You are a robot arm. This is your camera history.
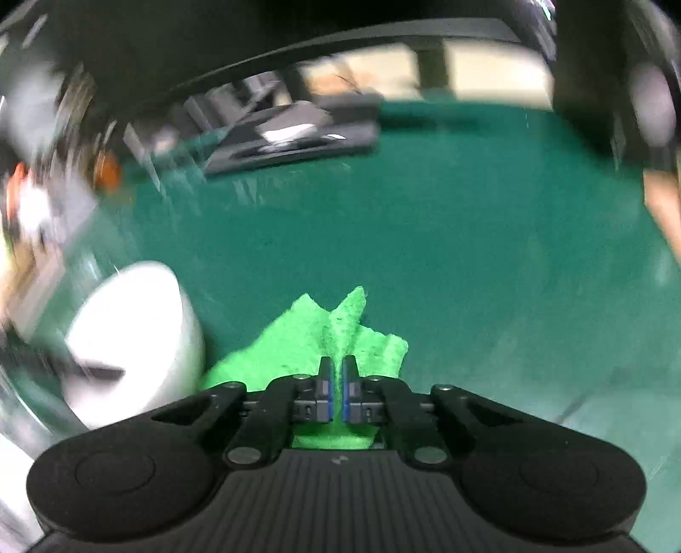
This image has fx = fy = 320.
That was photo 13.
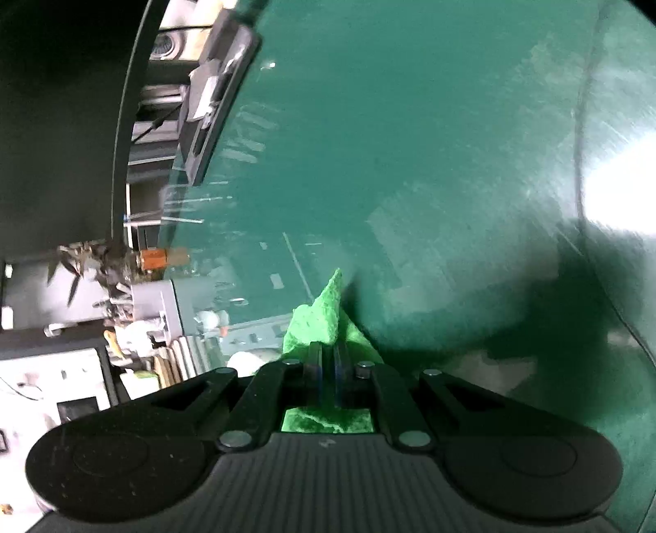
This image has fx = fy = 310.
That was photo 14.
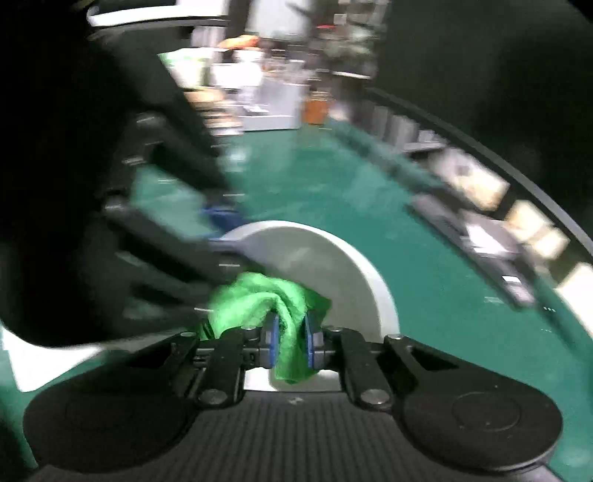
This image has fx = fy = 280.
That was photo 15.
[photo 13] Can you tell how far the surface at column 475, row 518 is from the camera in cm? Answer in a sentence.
The camera sees the surface at column 475, row 518 at a depth of 3.7 cm.

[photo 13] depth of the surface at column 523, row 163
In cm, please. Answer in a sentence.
From the look of it, the surface at column 523, row 163 is 25.6 cm from the camera.

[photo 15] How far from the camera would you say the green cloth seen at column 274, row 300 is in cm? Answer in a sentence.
The image puts the green cloth seen at column 274, row 300 at a depth of 14.3 cm.

